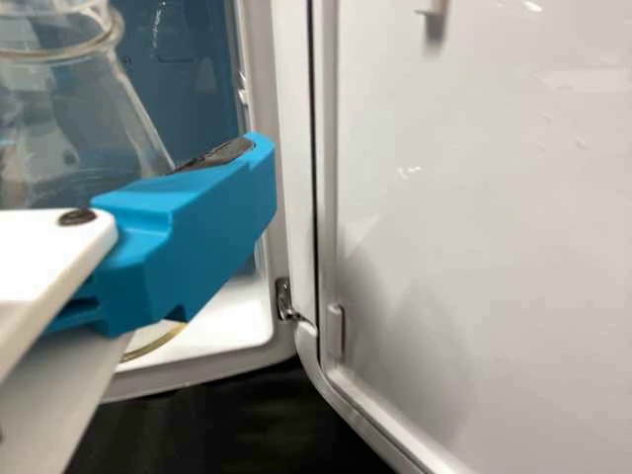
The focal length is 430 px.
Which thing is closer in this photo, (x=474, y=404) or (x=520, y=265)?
(x=520, y=265)

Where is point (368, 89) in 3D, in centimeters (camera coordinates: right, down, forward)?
(2.2, -5.7, 16.7)

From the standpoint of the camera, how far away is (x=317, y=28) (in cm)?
17.2

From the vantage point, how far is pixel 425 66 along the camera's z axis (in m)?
0.144

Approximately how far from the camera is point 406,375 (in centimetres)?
20.6

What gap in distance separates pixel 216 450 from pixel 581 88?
253 millimetres

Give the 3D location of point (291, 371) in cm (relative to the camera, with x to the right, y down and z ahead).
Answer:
(-1.4, 9.5, 30.6)

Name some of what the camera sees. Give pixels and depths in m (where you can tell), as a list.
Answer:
- flask (69, 99)
- open door (474, 197): 0.145 m

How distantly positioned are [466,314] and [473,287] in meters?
0.013

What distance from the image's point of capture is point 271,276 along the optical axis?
10.60 inches

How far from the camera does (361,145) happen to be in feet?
0.590

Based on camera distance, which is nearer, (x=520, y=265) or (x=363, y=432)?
(x=520, y=265)

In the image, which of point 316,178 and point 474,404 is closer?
point 474,404

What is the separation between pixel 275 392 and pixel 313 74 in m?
0.206

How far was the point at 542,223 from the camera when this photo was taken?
129 mm

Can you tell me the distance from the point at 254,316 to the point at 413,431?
140 millimetres

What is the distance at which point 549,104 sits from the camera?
0.117 m

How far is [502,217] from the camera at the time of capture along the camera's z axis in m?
0.139
